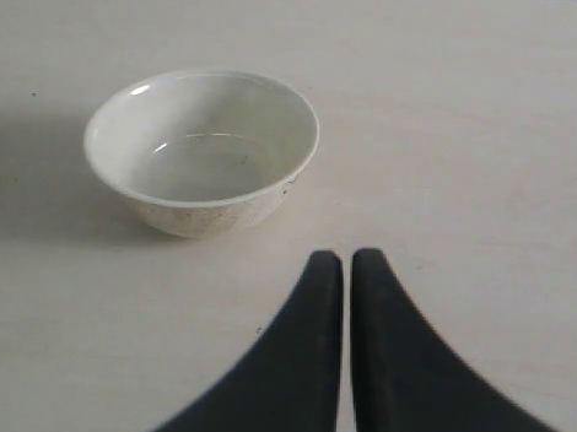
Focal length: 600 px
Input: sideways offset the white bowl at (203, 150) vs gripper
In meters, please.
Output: 0.095 m left
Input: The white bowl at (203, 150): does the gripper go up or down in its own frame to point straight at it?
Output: down
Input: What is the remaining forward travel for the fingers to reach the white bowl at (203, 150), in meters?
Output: ~0.269 m
